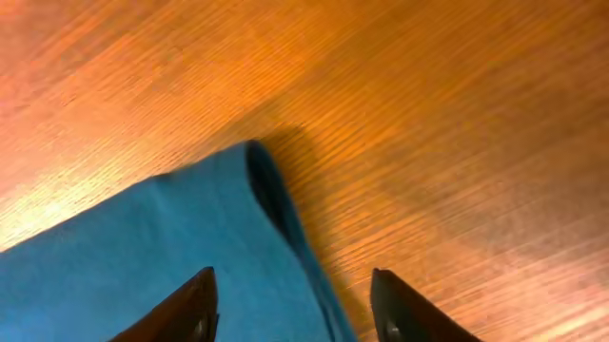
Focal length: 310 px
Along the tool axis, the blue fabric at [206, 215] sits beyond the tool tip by 0.065 meters.
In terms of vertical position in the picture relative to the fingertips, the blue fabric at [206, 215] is further up.
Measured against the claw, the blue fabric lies left.
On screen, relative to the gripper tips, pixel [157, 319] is lower.
